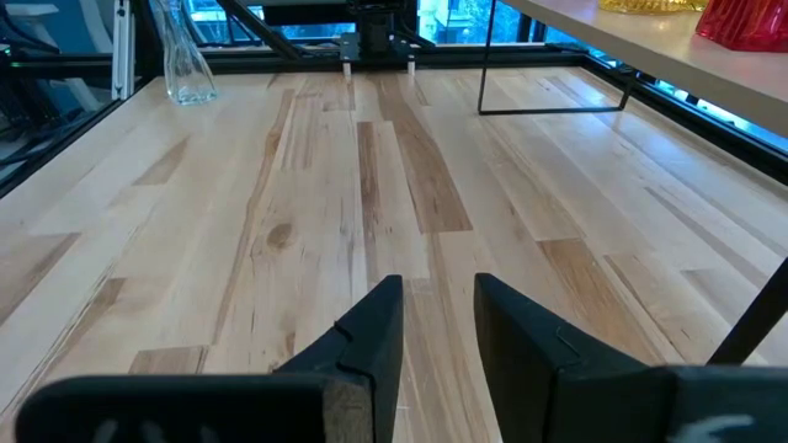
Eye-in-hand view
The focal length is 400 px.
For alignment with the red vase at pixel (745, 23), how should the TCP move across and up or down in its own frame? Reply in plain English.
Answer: The gripper should go 17.2 cm to the right and 8.1 cm up.
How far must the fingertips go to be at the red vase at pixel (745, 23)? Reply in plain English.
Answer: I'd put it at 23.5 cm.
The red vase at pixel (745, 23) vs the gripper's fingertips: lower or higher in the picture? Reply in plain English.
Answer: The red vase at pixel (745, 23) is higher in the picture.
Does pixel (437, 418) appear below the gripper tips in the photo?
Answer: Yes.
